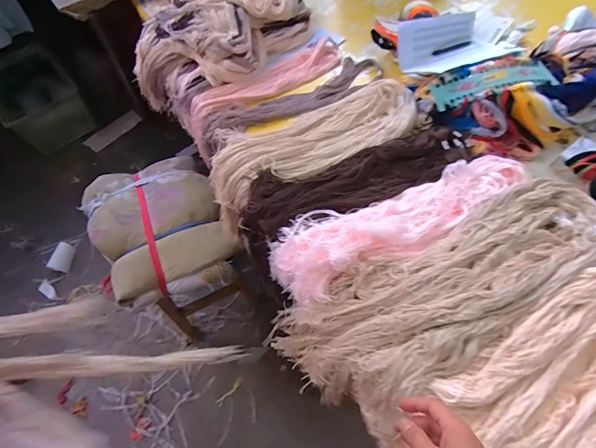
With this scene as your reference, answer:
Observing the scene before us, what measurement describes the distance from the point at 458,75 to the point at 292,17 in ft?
1.491

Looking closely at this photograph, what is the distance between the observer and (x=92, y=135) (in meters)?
1.626

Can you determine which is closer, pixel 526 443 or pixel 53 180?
pixel 526 443

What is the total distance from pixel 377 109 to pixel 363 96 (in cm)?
4.3

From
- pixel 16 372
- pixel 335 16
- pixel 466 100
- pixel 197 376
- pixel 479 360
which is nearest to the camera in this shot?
pixel 16 372

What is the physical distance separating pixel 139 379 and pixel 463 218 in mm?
1079

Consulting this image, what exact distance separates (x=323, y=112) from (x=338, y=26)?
36.2 centimetres

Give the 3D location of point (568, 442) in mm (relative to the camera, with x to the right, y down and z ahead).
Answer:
(366, 296, 514)

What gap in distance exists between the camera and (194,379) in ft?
3.979

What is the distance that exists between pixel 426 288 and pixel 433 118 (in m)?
0.399

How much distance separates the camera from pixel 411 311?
56.7cm

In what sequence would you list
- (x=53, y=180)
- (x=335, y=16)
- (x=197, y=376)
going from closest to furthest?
(x=335, y=16) → (x=197, y=376) → (x=53, y=180)

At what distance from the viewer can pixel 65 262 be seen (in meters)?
1.378

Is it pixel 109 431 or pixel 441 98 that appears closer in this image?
pixel 441 98

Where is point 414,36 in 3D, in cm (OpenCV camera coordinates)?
(26.2, -42.1, 85.3)

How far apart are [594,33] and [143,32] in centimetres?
109.0

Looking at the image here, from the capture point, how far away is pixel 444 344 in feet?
1.770

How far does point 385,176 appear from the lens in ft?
2.496

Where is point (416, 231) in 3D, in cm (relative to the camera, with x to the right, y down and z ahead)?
(21.5, 1.4, 69.2)

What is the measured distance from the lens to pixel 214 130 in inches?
32.79

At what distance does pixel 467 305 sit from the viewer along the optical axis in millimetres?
574

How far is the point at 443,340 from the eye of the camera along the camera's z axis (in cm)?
54.3

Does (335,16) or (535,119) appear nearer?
(535,119)
